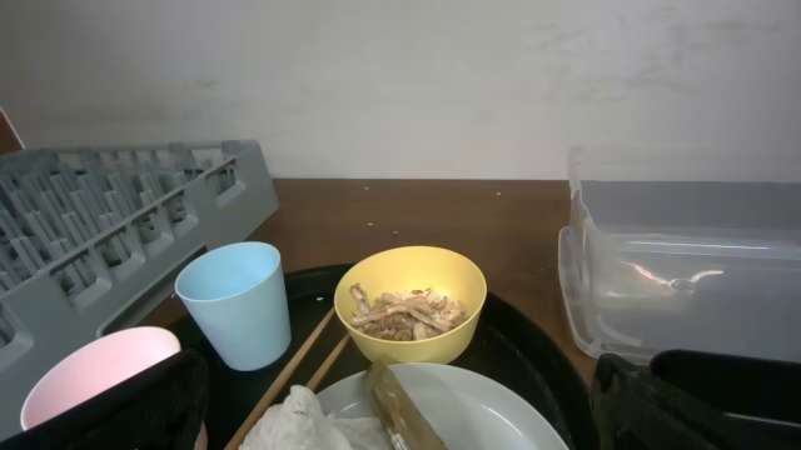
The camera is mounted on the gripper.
(1) What's the z-distance of the blue cup at x=229, y=283 from the camera? Answer in meters.
Solution: 0.339
(2) Tell me whether the hand should shift up or down, as the wrist camera sees it, to point at the plate at x=482, y=419.
Solution: down
(3) For the next grasp on the blue cup at x=229, y=283, shift left or shift right?
Solution: left
(4) Operator check: the plate at x=482, y=419 left or right of TCP?
Solution: right
